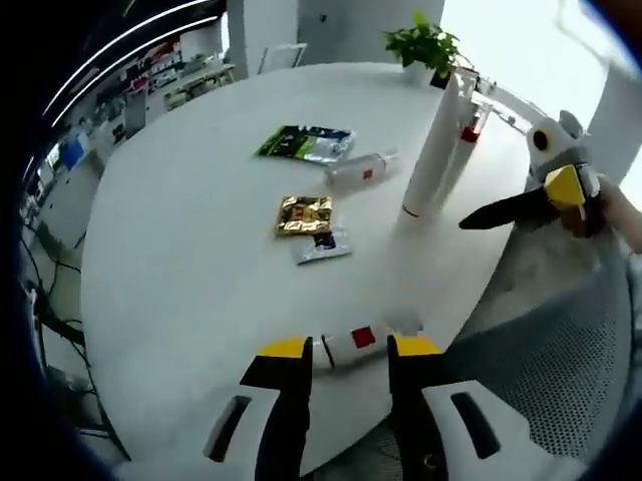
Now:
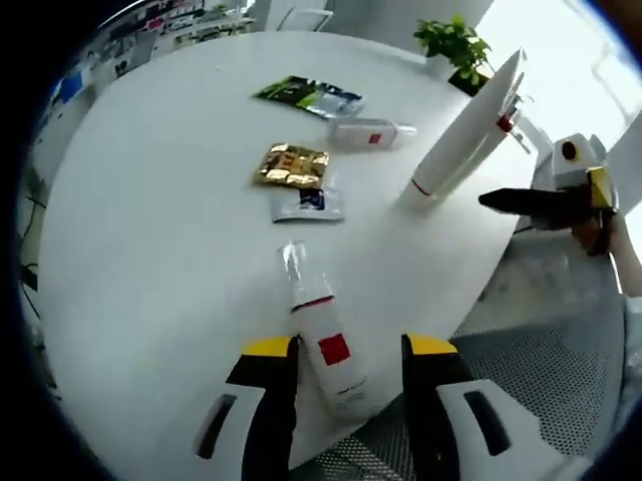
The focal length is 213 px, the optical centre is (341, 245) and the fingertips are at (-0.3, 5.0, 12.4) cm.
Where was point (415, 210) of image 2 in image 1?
[412, 230]
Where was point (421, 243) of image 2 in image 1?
[421, 257]
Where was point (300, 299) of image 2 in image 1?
[327, 326]
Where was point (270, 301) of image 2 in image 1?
[301, 330]
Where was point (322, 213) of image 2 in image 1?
[334, 251]
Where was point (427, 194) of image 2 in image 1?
[417, 216]
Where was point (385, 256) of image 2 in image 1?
[391, 275]
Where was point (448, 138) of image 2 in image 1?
[423, 163]
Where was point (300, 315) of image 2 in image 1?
[327, 338]
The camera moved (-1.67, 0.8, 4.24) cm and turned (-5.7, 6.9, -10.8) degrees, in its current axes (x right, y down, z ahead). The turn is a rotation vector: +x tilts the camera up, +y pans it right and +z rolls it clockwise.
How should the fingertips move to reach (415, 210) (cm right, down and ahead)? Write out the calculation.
Same point in image 1: (412, 230)
Lens distortion: small
Corrected for the turn = (412, 230) rotated by (5.7, -6.9, 10.8) degrees = (389, 220)
Shift in x = 389 - 415 = -26 px
Pixels from centre = 389 - 341 = 48 px
Depth = (focal length * move right - pixels from centre * move ahead) / shift = (213 * (-1.67) - 48 * 4.24) / (-26) = (-355.71 - 203.52) / (-26) = -559.23 / (-26) = 21.5 cm
Right of the camera: about 7.9 cm
Down from the camera: about -3.7 cm
From the fingertips = (right, down, depth) - fingertips = (7.9, -3.7, 21.5) - (-0.3, 5.0, 12.4) = (8.2, -8.7, 9.1) cm
Would the fingertips close on that exact spot? no
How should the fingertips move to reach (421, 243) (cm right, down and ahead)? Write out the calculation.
Same point in image 1: (421, 257)
Lens distortion: small
Corrected for the turn = (421, 257) rotated by (5.7, -6.9, 10.8) degrees = (391, 248)
Shift in x = 391 - 421 = -30 px
Pixels from centre = 391 - 341 = 50 px
Depth = (focal length * move right - pixels from centre * move ahead) / shift = (213 * (-1.67) - 50 * 4.24) / (-30) = (-355.71 - 212) / (-30) = -567.71 / (-30) = 18.9 cm
Right of the camera: about 7.5 cm
Down from the camera: about -0.3 cm
From the fingertips = (right, down, depth) - fingertips = (7.5, -0.3, 18.9) - (-0.3, 5.0, 12.4) = (7.8, -5.3, 6.5) cm
Would the fingertips close on that exact spot? no
